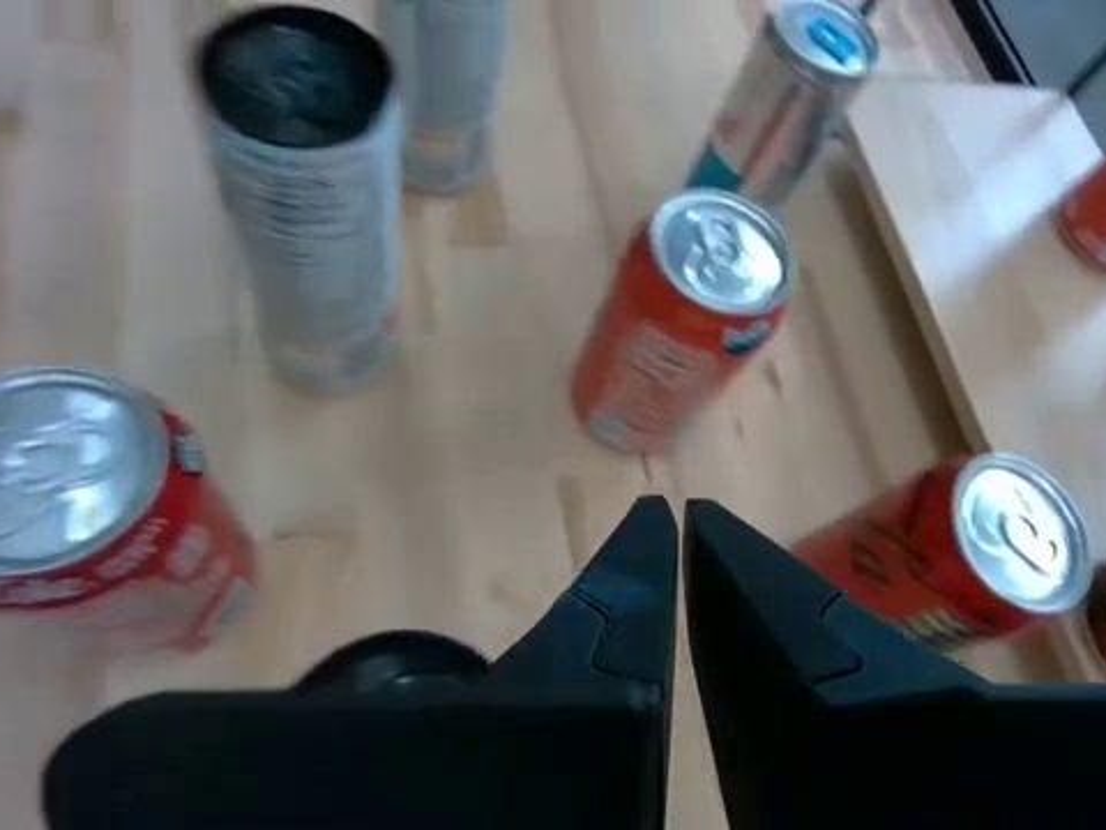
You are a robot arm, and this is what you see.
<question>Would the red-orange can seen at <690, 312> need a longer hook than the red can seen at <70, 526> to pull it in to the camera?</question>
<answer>yes</answer>
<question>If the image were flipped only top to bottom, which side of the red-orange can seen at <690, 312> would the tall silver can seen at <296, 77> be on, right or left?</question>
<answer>left</answer>
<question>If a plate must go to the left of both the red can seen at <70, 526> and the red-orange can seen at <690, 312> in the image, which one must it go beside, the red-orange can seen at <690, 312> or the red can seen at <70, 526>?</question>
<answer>the red can</answer>
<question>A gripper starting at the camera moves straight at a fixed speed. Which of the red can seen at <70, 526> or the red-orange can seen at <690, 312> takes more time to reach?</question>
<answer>the red-orange can</answer>
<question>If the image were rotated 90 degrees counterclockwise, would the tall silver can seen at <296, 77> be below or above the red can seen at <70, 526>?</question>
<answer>above</answer>
